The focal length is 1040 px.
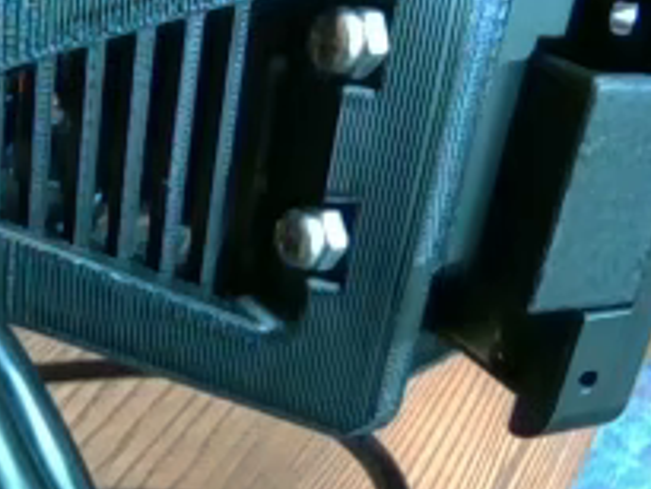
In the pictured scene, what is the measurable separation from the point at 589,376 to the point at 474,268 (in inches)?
0.78

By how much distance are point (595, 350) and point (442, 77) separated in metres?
0.039

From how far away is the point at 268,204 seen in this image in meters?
0.113

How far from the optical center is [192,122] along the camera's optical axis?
0.350ft

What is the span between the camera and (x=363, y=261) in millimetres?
111

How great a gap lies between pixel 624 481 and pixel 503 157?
98.2 cm

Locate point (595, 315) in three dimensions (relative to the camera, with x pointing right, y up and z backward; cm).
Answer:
(2.9, -0.8, -12.1)

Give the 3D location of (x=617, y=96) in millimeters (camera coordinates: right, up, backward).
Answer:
(28, 15, -108)

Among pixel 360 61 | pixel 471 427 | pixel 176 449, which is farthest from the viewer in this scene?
pixel 471 427

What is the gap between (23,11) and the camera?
92mm

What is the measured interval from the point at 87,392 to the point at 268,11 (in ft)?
1.083

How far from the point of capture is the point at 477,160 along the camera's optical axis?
0.377ft

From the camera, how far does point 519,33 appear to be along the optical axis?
0.110 metres

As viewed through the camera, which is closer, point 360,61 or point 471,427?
point 360,61

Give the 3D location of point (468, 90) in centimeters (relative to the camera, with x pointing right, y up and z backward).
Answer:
(1.4, 1.5, -10.7)

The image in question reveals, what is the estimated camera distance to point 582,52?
0.115 meters

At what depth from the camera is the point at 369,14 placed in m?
0.103

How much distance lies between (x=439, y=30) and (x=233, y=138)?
2.3cm

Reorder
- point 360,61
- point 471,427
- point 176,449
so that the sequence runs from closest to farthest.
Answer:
point 360,61 < point 176,449 < point 471,427

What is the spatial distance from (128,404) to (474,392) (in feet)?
0.875

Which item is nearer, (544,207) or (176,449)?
(544,207)

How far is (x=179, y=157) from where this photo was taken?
10.6 centimetres

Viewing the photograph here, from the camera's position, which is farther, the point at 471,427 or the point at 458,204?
the point at 471,427
